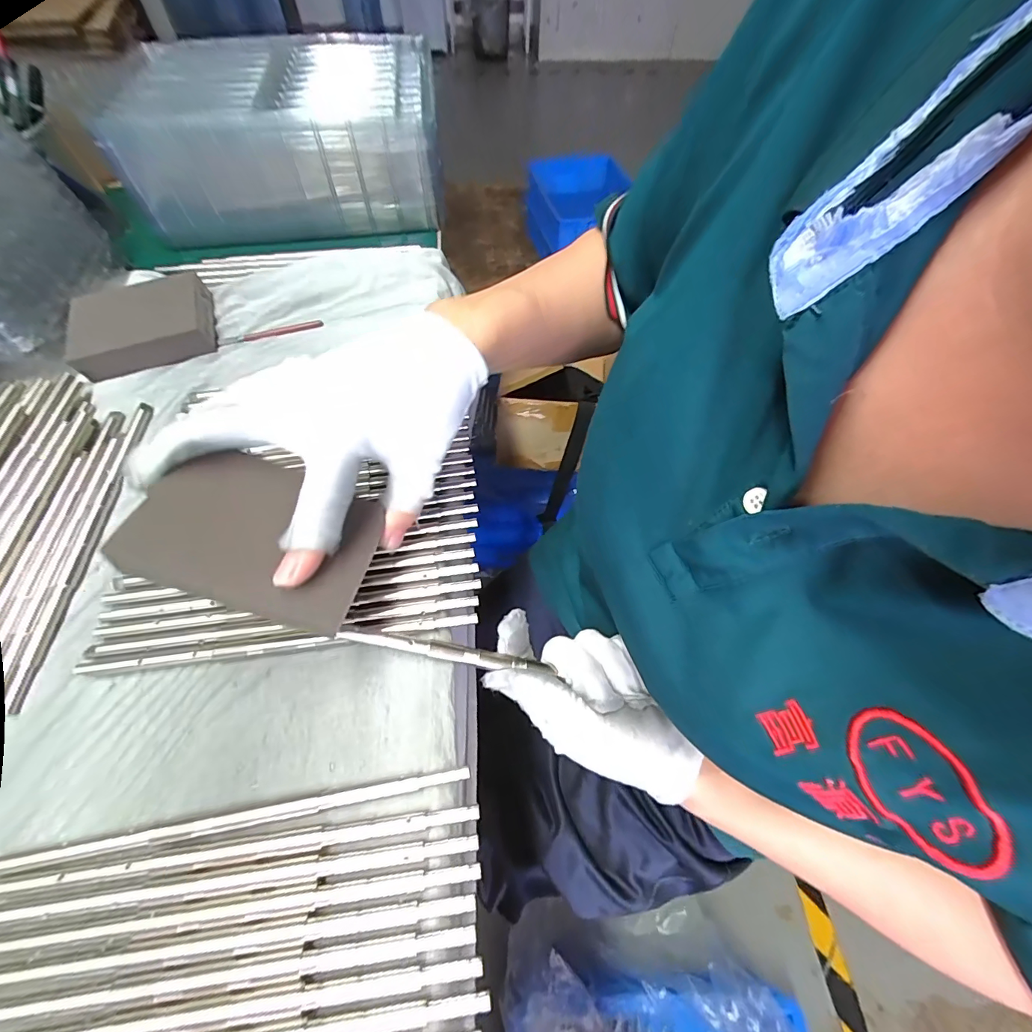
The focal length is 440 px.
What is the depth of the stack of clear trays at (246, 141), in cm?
47.3
